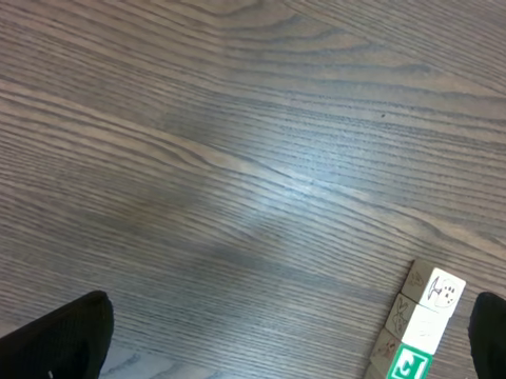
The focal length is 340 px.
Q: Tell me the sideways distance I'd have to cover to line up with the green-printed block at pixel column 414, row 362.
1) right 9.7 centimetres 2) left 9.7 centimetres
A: 1
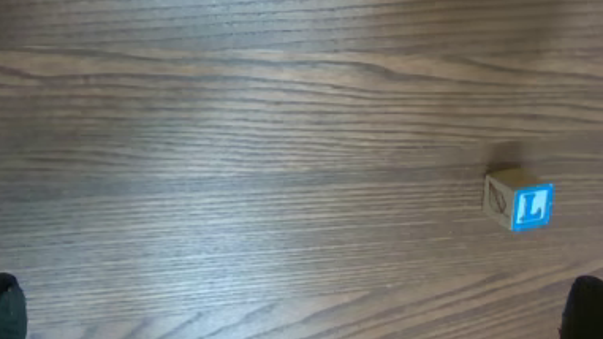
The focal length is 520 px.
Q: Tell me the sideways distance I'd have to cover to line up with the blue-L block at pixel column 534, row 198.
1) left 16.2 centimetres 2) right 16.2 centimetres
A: 2
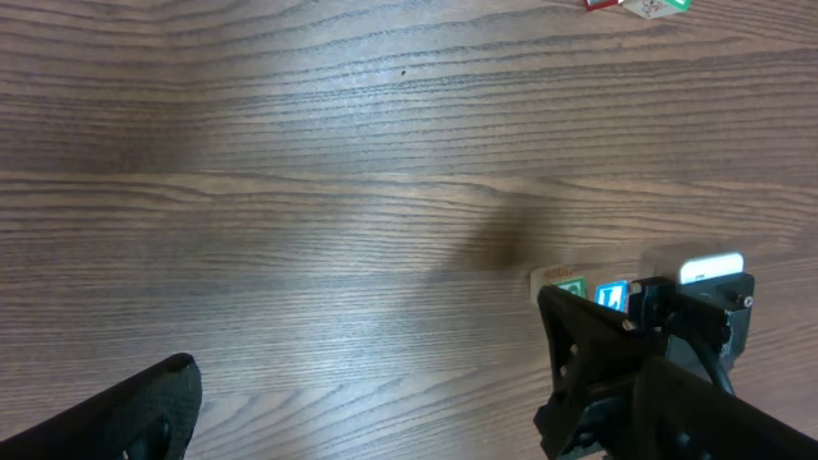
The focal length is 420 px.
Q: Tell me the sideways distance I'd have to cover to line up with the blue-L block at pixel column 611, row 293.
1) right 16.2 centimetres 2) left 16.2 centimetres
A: 1
